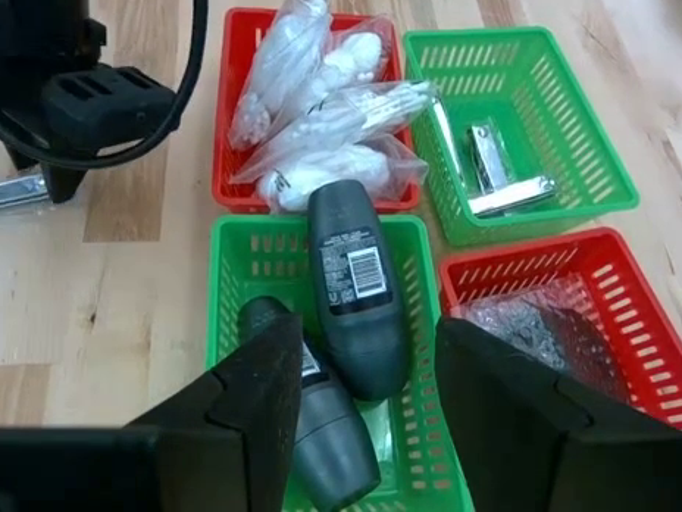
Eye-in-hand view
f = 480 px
Operator: Vertically, in the gripper's view, how far is the red basket near x=246, y=19 from the jaws' center line?
a) 9 centimeters down b) 9 centimeters up
Robot: b
Operator: Would the jaws have to travel up or down in the wrist-cam image to be aimed directly at the green basket near x=497, y=69?
a) up b) down
Robot: a
Operator: Determine if the end effector, advanced 16 centimeters along its pointing direction, would still be short of the red basket near x=246, y=19.
a) Yes b) No
Robot: a
